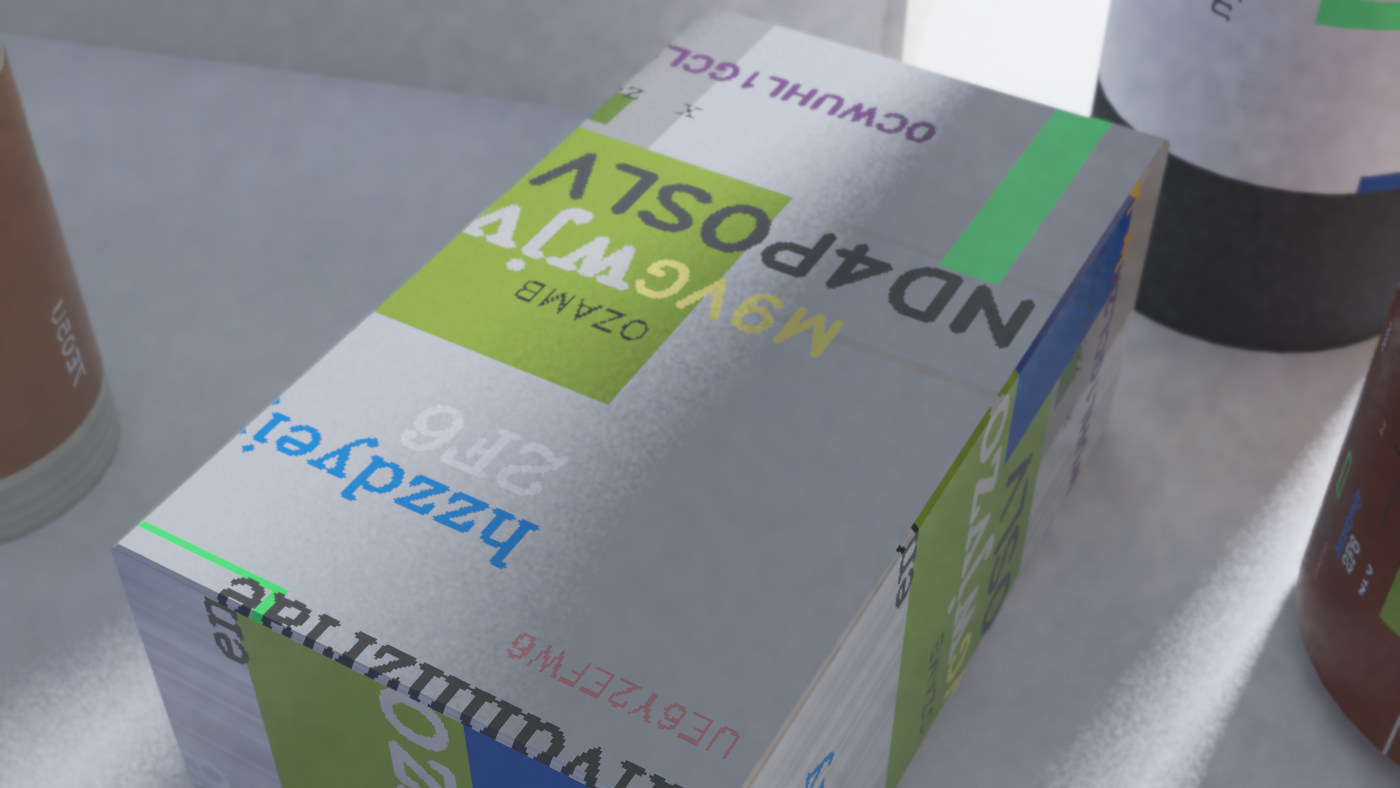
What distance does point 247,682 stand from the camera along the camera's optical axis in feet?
0.738

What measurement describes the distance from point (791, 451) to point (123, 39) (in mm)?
272

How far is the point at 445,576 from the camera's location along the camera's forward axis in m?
0.217

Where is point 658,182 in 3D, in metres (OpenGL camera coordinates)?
(-0.007, 0.034, -0.279)

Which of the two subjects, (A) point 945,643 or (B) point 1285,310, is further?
(B) point 1285,310

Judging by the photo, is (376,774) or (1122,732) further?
(1122,732)

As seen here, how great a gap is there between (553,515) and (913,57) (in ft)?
0.751

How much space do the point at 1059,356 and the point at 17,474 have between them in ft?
0.594

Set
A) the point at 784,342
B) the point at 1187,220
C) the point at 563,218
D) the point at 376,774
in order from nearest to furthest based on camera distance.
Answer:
1. the point at 376,774
2. the point at 784,342
3. the point at 563,218
4. the point at 1187,220

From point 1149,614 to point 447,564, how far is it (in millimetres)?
138

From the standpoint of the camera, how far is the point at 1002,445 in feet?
0.829

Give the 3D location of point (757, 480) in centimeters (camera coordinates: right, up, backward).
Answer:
(0.8, -1.2, -23.0)

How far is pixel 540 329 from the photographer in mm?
252

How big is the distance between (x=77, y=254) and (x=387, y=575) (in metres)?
0.191

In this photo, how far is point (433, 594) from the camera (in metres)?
0.215

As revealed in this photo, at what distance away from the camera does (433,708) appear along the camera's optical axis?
20.3 centimetres

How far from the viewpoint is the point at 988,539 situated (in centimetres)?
26.8

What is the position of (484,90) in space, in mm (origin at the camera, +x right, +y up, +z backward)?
(-52, 74, -419)

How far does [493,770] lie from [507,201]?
10.4cm

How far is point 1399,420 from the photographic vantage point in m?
0.248

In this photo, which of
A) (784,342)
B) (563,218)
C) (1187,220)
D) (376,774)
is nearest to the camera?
(376,774)

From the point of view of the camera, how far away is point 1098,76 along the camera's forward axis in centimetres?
35.5

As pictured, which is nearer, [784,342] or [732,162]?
[784,342]
